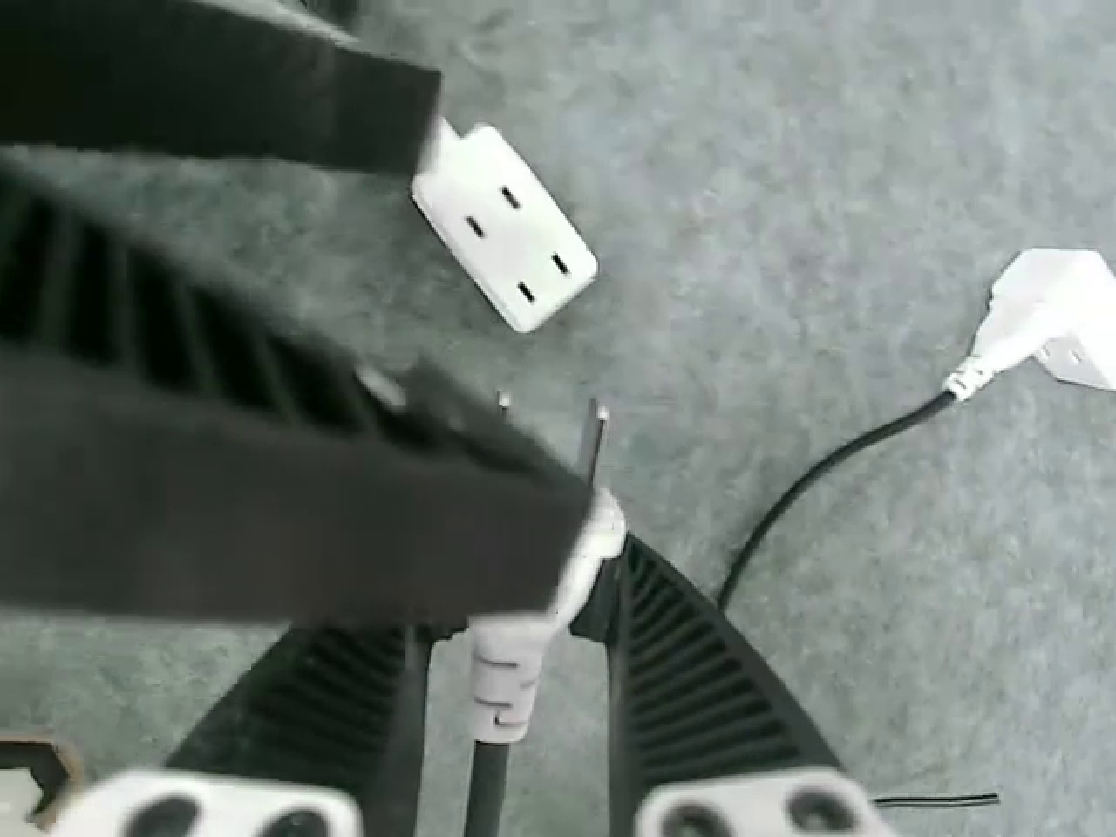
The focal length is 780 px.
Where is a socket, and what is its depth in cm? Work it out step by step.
Pixel: (506, 227)
Edges: (450, 253), (539, 183)
Size in pixels = √((539 − 450)² + (253 − 183)²) = 113 px
Actual size ≈ 3.0 cm
Depth = focal length × actual size ÷ size in pixels = 780 × 3.0 ÷ 113 = 20.7 cm
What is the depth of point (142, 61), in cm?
8.8
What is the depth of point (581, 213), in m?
0.23
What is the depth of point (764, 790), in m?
0.08
